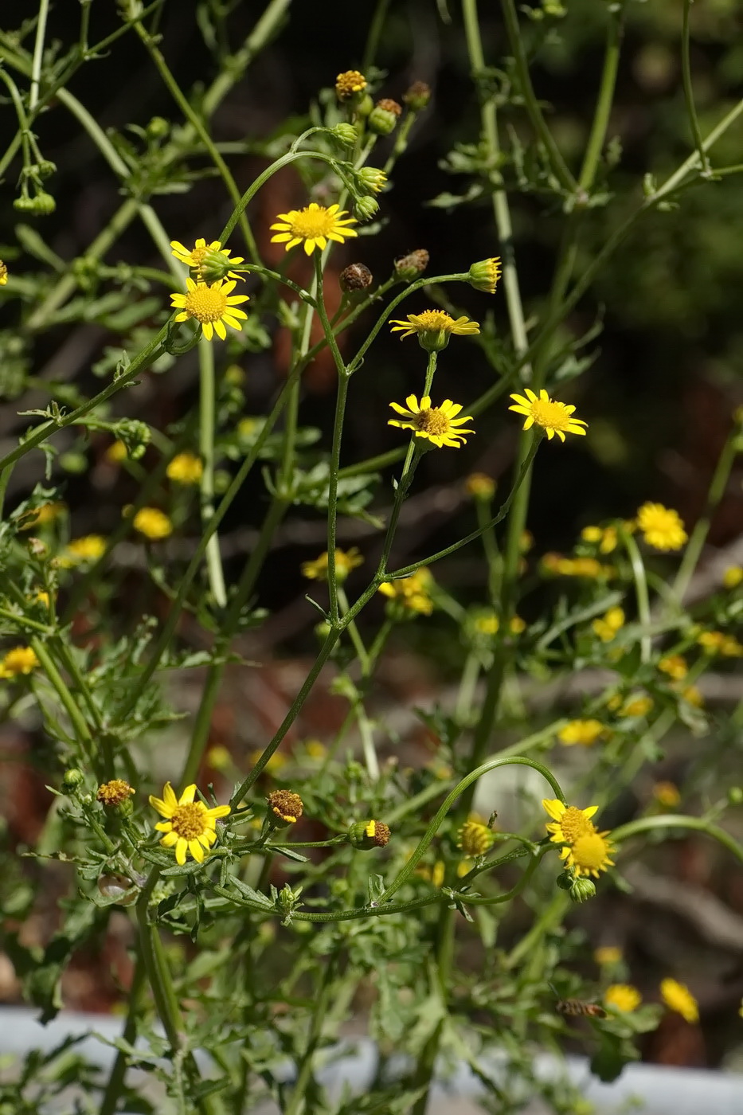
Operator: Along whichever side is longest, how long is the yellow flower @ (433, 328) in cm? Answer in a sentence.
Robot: In the real world, the longest dimension of the yellow flower @ (433, 328) is about 2.2 centimetres.
